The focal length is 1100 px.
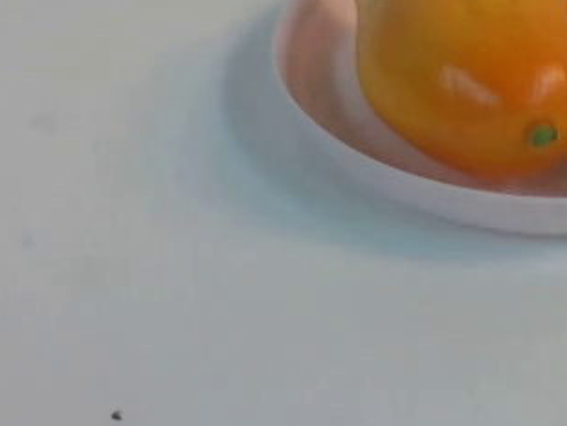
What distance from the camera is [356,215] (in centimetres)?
33.7

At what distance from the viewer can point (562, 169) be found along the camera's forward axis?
33.6cm

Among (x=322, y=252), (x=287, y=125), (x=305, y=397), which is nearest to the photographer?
(x=305, y=397)

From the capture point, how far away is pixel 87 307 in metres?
0.318

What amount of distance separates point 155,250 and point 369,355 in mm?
79

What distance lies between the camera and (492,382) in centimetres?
28.2

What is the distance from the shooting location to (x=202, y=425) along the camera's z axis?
0.280 metres

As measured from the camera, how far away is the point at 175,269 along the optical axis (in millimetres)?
327

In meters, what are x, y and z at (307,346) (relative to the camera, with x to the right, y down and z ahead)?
(0.006, 0.036, 0.298)

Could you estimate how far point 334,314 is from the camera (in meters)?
0.306

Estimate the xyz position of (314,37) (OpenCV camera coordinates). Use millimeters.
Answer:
(11, -61, 390)

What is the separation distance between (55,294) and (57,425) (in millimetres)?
50

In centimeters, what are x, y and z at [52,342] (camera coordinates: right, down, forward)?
(-6.4, 3.6, 30.9)

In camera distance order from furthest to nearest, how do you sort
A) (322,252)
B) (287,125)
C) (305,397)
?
(287,125) > (322,252) > (305,397)

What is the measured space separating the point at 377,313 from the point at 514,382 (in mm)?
44

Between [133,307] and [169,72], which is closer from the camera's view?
[133,307]

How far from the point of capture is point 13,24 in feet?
1.468

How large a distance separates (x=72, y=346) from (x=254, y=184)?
0.270 feet

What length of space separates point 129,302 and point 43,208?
0.056 meters

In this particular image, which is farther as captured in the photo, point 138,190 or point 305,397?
point 138,190

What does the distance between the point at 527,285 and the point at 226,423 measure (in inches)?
3.67

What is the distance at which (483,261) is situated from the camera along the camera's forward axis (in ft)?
1.038

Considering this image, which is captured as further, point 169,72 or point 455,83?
point 169,72
